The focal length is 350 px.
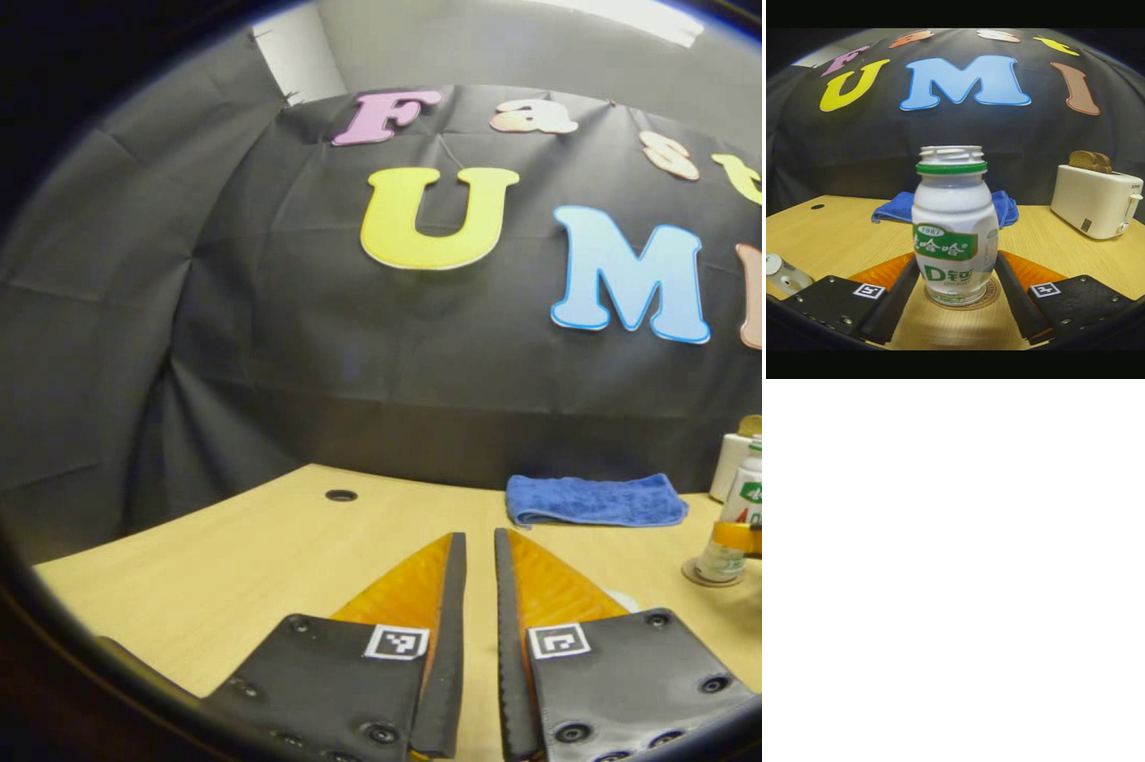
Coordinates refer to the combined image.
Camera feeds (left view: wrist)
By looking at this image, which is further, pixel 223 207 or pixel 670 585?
pixel 223 207

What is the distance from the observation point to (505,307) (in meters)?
0.619

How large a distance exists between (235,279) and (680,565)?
41.74 inches

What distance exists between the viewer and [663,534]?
0.339 m

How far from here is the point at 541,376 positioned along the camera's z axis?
591 mm

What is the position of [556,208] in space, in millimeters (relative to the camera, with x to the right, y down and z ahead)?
(375, -469, 604)

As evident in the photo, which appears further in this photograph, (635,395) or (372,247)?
(372,247)

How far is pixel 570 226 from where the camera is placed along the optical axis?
585 millimetres

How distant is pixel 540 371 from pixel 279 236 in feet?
2.312

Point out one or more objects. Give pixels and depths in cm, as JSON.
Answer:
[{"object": "folded blue cloth", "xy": [593, 498], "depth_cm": 48.4}]

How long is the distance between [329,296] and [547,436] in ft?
1.845

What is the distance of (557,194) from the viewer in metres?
0.607

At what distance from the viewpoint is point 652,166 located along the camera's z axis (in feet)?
1.742

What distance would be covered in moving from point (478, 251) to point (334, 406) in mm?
475

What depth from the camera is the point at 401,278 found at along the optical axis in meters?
0.673

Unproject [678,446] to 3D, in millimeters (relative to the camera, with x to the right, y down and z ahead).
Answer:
(622, 164, 492)

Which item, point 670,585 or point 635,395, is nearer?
point 670,585

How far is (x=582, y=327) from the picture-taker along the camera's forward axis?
567 mm
